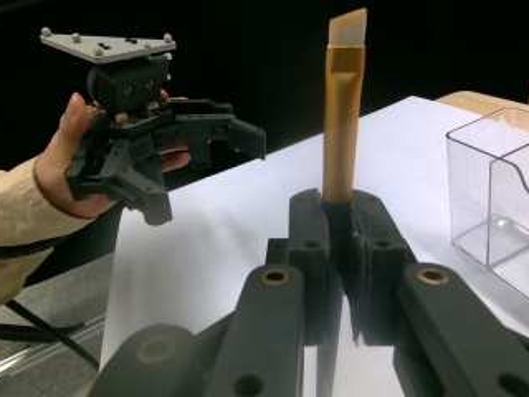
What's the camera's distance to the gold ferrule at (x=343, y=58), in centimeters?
around 8.0 centimeters
